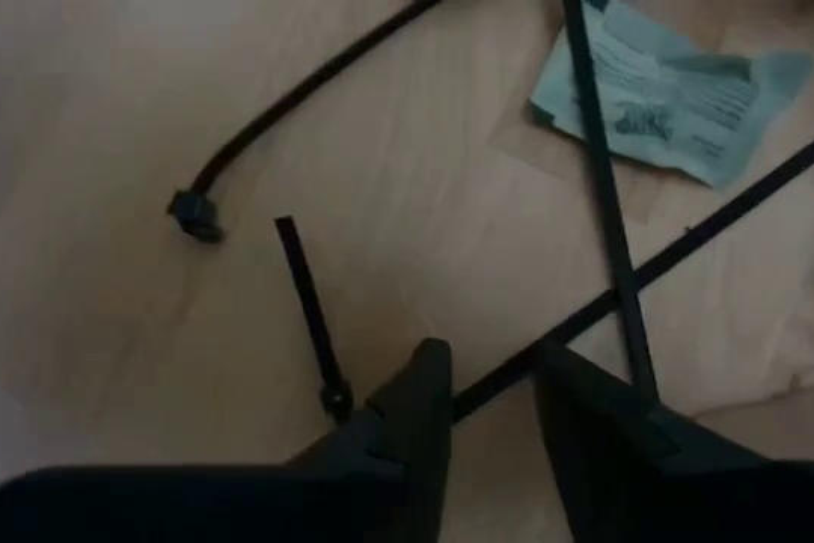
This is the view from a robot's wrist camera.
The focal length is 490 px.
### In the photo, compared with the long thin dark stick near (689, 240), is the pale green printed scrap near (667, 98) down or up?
up

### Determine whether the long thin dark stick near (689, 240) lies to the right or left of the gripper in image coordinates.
right

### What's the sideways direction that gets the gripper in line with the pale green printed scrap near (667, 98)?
right

